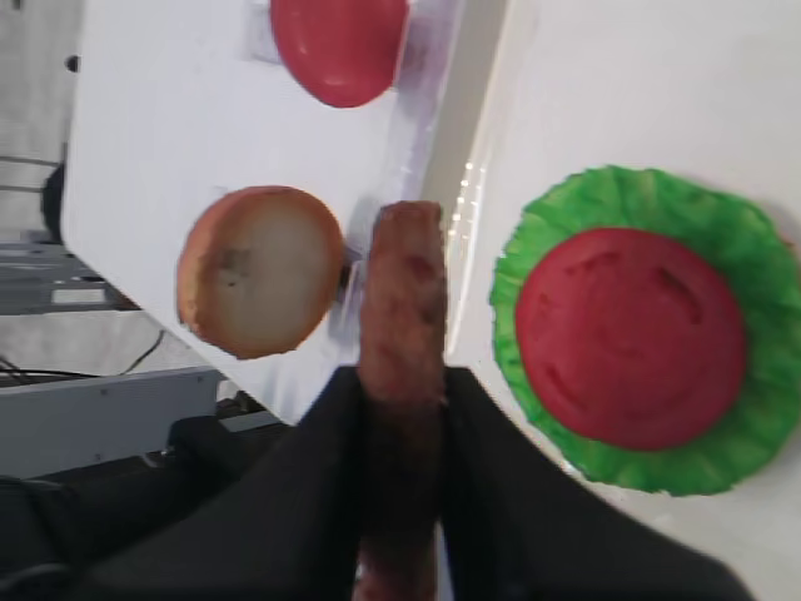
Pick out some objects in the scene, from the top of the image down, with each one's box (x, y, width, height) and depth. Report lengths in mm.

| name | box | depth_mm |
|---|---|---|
| red tomato slice | [270, 0, 139, 108] | 285 |
| green lettuce leaf | [491, 167, 310, 329] | 207 |
| bread bun | [178, 187, 166, 172] | 304 |
| red tomato slice | [516, 229, 231, 222] | 219 |

